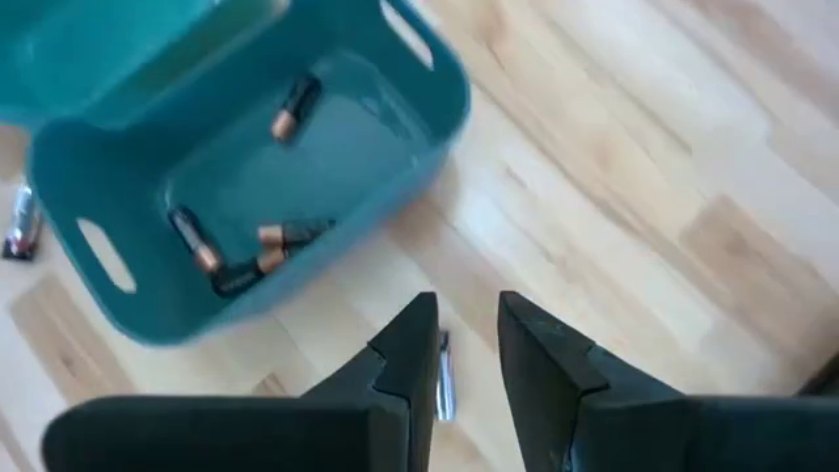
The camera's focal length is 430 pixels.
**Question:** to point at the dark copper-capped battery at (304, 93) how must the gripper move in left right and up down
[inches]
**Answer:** Left: 3.5 in / up: 1.9 in.

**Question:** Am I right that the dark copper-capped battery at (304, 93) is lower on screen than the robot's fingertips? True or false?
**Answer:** False.

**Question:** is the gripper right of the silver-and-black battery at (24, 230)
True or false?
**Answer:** True.

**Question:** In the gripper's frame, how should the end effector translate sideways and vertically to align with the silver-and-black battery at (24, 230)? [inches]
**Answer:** Left: 10.8 in / down: 1.4 in.

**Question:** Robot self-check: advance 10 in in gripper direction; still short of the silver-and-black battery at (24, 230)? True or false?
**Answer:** False.

